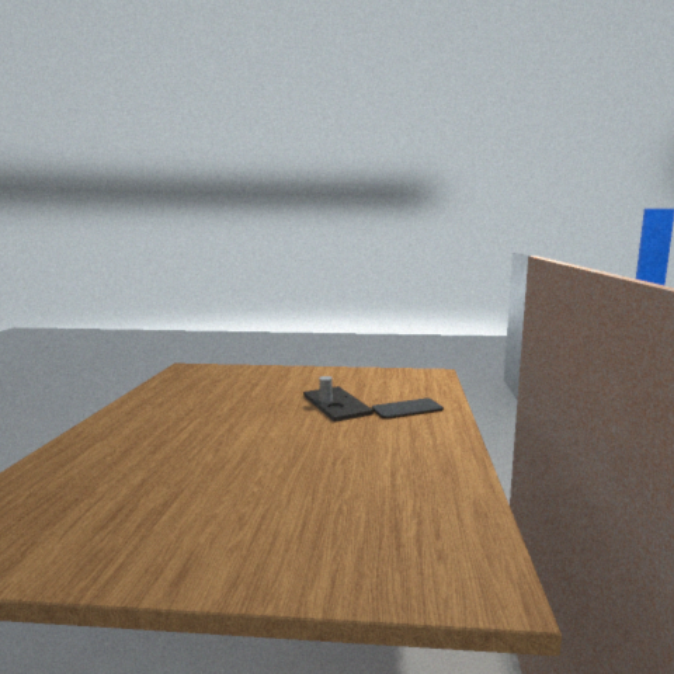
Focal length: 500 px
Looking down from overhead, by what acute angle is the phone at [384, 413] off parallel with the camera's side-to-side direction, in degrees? 18
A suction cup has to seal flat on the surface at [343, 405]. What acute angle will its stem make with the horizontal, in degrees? 87
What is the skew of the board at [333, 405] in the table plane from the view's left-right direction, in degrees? 66
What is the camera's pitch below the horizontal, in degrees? 13
